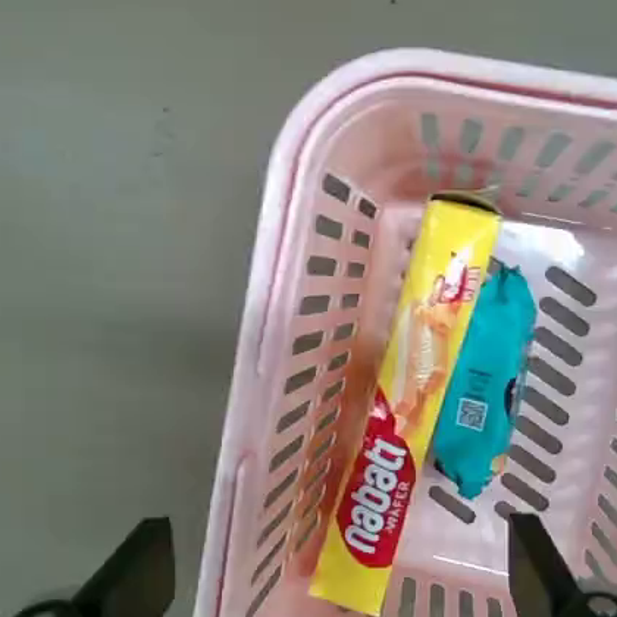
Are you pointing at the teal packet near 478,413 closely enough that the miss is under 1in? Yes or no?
no

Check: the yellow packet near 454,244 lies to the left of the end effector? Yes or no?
no

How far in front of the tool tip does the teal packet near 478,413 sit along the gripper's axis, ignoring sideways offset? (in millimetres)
about 142mm

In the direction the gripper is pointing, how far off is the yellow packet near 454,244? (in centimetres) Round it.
about 10cm

